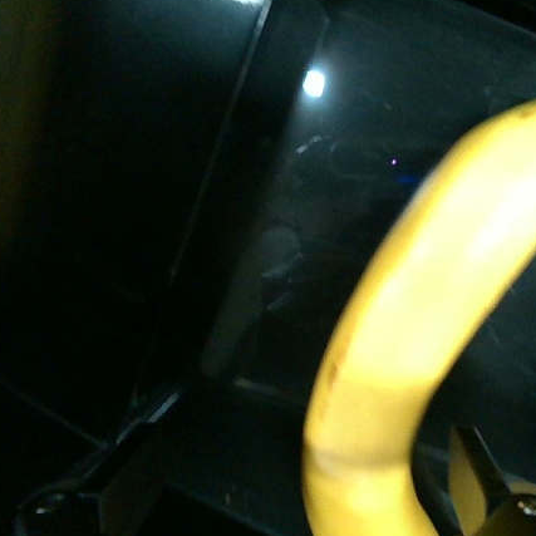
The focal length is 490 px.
<question>What is the lateral distance, with direction, from the gripper tips to the banana at (433, 324)? Tell me briefly.</question>
<answer>Looks like 1.4 inches right.</answer>
<question>What is the vertical displacement of the banana at (433, 324) from the gripper axis in the gripper's own frame? Tell me briefly.</question>
<answer>The banana at (433, 324) is 1.9 inches up.</answer>
